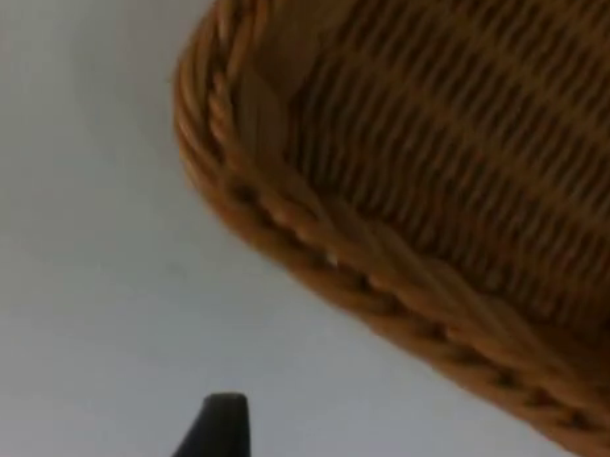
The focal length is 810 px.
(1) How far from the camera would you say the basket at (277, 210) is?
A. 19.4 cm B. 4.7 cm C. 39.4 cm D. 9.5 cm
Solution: A
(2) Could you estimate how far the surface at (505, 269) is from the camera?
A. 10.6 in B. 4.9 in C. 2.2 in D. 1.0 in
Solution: A
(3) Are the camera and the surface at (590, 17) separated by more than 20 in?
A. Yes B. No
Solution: B
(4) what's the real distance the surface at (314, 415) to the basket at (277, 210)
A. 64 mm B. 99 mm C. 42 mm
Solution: B
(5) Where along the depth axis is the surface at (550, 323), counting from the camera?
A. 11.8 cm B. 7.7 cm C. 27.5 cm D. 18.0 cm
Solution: C
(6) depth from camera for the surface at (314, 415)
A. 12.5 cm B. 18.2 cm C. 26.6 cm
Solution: C
